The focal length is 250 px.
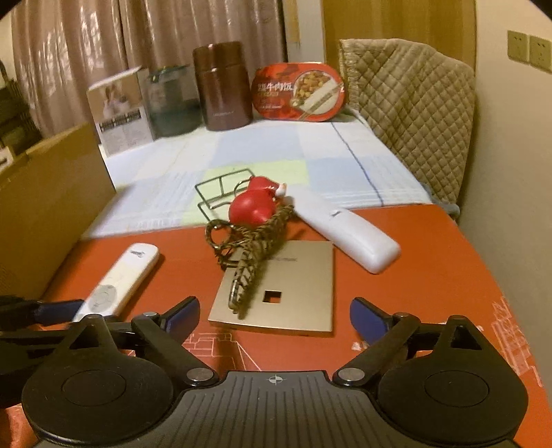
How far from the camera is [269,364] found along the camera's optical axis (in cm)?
15.3

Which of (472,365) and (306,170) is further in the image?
(306,170)

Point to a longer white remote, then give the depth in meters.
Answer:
[345, 233], 0.218 meters

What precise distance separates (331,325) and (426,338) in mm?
88

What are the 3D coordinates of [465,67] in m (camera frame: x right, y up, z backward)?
(0.522, 0.470, -0.441)

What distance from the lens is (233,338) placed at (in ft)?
0.559

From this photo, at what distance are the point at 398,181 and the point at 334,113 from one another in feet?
0.803

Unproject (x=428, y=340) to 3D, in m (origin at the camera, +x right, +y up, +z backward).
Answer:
(0.056, -0.037, -0.077)

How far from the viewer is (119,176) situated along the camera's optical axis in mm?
409

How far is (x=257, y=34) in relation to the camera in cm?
107.7

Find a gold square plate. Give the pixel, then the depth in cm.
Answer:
(279,289), 18.8 cm

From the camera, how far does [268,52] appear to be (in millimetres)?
1146

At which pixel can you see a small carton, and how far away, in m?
(119, 110), 0.449 m

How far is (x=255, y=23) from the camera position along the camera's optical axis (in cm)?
103.0

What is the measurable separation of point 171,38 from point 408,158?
1358mm

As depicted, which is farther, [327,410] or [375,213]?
[375,213]

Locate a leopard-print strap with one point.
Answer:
(254, 255)

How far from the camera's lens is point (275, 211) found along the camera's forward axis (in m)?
0.228

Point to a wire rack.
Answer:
[221, 191]

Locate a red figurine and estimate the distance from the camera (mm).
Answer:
[254, 205], 223 mm

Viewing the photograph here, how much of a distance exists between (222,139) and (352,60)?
1.152ft

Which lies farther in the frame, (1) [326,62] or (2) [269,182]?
(1) [326,62]

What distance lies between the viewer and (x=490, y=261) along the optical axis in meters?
0.614
